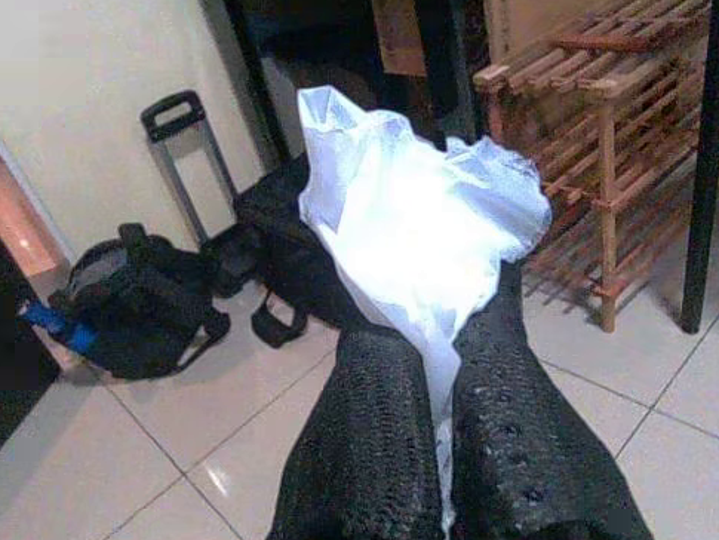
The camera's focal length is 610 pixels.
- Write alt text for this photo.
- Two black textured gripper fingers hold a crumpled white plastic sheet above a tiled floor, with bags and a slatted wooden rack nearby.
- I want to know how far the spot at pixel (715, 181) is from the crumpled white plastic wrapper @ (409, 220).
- 89.3 cm
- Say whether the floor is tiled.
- Yes, it is tiled.
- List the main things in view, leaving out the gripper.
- white crumpled plastic, black bags, extended luggage handle, slatted wooden rack
